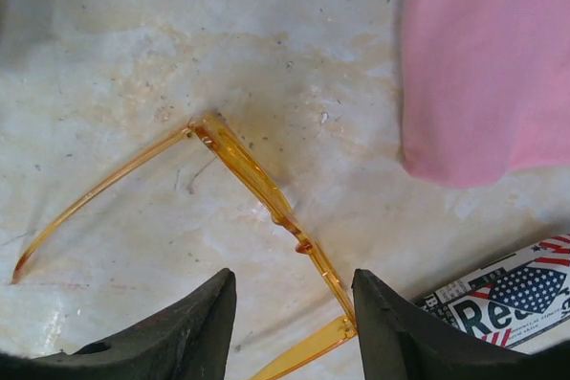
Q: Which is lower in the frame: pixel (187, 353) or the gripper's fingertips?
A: pixel (187, 353)
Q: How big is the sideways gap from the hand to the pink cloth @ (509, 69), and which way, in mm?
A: 94 to the right
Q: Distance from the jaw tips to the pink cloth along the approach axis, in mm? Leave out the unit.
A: 78
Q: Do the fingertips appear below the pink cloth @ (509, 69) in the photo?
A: yes
